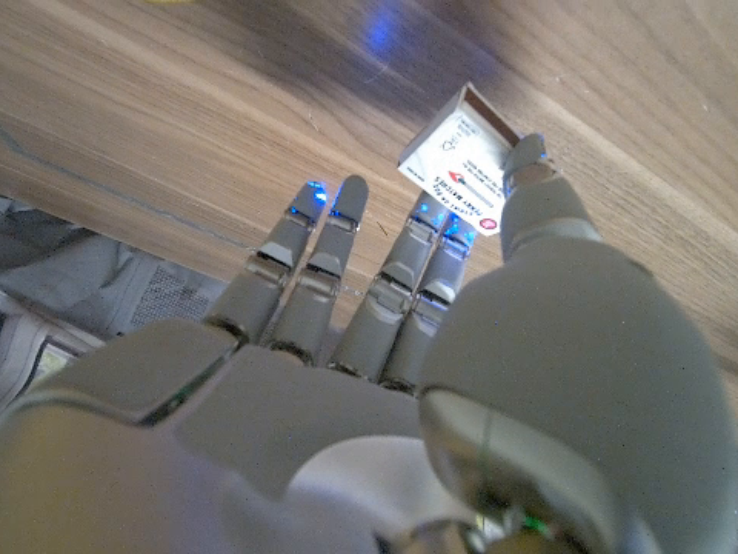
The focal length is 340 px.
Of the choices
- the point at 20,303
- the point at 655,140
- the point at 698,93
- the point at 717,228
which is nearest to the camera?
the point at 698,93

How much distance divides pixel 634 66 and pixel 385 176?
0.140m

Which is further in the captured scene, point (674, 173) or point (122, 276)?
point (122, 276)

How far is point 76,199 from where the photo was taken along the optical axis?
487 mm

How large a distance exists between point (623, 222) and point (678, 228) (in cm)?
2.9

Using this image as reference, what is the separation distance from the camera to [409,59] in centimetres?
16.1

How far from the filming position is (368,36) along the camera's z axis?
15.7 cm

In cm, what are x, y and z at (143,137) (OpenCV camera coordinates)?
(-18.7, -10.7, 29.0)

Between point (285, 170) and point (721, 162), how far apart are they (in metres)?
0.257

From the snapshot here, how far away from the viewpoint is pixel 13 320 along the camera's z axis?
1.703ft

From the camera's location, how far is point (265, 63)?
18.8 centimetres

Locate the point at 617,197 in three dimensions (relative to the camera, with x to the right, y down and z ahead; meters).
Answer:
(0.143, -0.042, 0.197)

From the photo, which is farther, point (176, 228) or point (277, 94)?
point (176, 228)

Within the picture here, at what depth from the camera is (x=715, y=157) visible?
0.158 meters

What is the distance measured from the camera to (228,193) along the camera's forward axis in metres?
0.334

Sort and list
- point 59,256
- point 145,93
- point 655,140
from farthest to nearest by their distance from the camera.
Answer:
1. point 59,256
2. point 145,93
3. point 655,140

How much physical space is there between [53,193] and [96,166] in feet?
0.663

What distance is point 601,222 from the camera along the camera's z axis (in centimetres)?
21.8

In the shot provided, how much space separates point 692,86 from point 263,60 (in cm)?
19.4

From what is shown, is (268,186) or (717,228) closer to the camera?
(717,228)

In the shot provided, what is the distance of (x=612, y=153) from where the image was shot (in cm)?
17.2

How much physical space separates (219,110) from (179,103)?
0.031 meters

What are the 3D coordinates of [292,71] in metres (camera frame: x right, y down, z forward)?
(-0.041, -0.101, 0.187)
